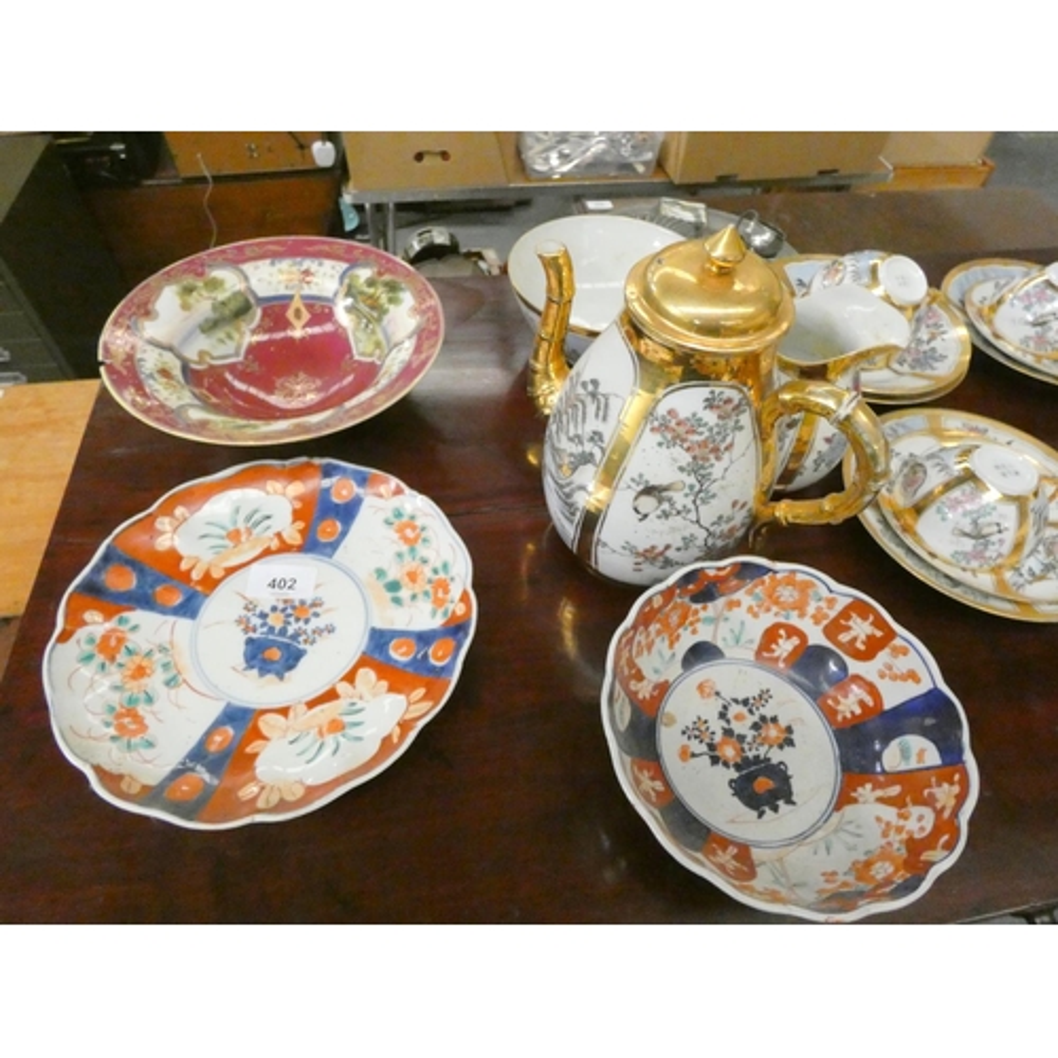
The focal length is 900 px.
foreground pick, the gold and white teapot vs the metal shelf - The gold and white teapot.
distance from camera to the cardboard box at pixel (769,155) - 43 in.
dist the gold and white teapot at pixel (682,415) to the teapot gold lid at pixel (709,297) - 2 in.
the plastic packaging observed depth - 43 in.
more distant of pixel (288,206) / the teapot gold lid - Pixel (288,206).
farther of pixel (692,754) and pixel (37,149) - Pixel (37,149).
